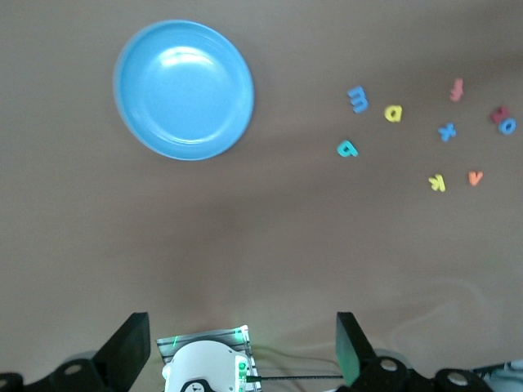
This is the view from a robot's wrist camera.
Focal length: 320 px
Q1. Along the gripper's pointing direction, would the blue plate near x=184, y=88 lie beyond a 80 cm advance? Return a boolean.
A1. False

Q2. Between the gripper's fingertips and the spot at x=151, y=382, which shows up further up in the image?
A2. The gripper's fingertips.

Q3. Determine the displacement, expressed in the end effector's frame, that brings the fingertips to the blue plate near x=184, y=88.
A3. Left 4.4 in, up 8.0 in, forward 13.2 in.

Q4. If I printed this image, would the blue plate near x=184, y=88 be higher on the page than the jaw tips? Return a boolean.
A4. True.

